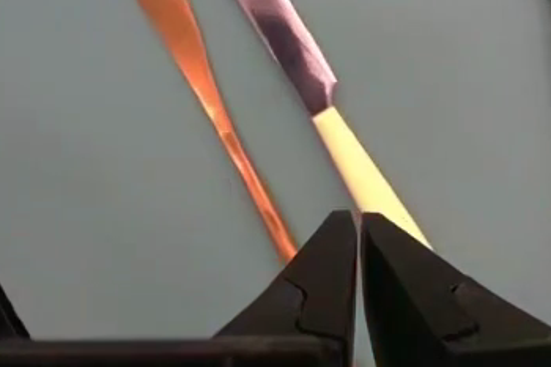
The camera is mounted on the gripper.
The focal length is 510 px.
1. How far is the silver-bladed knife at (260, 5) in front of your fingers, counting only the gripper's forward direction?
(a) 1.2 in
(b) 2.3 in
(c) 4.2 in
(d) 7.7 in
c
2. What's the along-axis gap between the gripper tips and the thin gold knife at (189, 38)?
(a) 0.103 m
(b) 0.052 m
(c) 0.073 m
a
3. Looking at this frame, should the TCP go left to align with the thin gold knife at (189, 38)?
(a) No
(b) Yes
b
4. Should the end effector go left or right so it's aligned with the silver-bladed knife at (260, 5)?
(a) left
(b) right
a
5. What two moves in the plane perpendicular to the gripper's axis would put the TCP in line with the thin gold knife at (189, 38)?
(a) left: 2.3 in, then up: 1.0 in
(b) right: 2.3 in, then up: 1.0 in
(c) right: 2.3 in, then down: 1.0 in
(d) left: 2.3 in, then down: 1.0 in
a
